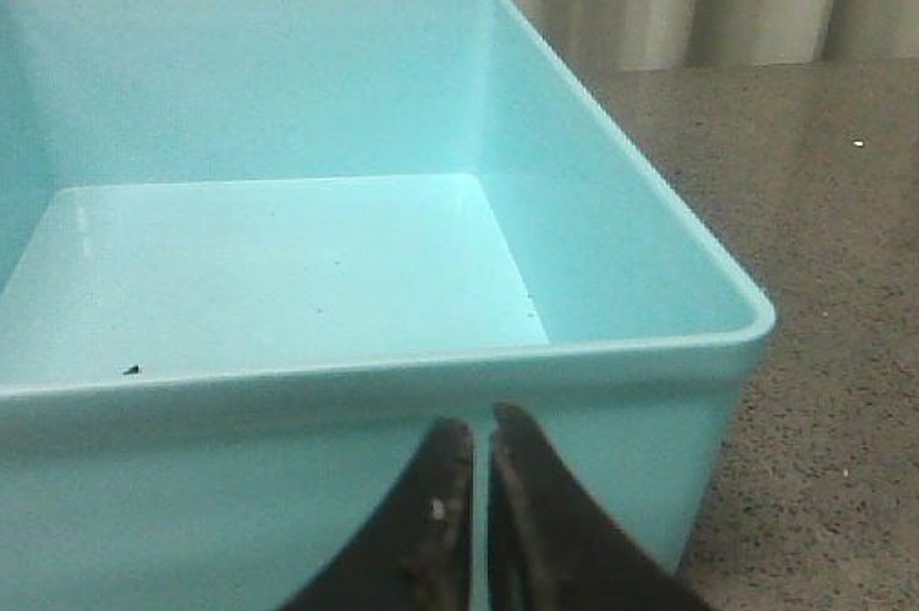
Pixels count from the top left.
the blue box near (226, 237) horizontal side vs hand: left
forward gap from fingertips along the gripper's pointing direction to the blue box near (226, 237): 31 cm
